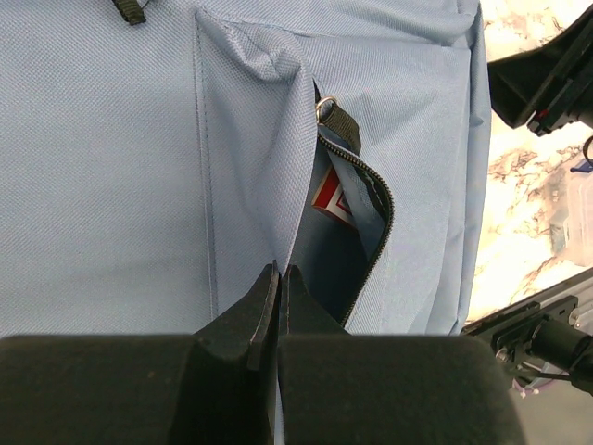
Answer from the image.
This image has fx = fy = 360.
Q: please estimate depth for the surface at column 523, row 182
A) 45 cm B) 77 cm
A: A) 45 cm
Q: please estimate depth for the surface at column 189, row 19
A) 18 cm B) 13 cm
A: A) 18 cm
Q: please estimate depth for the surface at column 223, row 190
A) 21 cm B) 10 cm
A: A) 21 cm
Q: please estimate depth for the surface at column 56, row 95
A) 18 cm B) 35 cm
A: A) 18 cm
Q: please estimate depth for the surface at column 496, row 31
A) 37 cm B) 129 cm C) 69 cm
A: A) 37 cm
Q: please estimate depth for the surface at column 342, row 387
A) 5 cm B) 3 cm
A: B) 3 cm
Q: How far is the surface at column 574, row 336 from me, looking through this camera?
A) 24 cm B) 5 cm C) 50 cm D) 11 cm
A: C) 50 cm
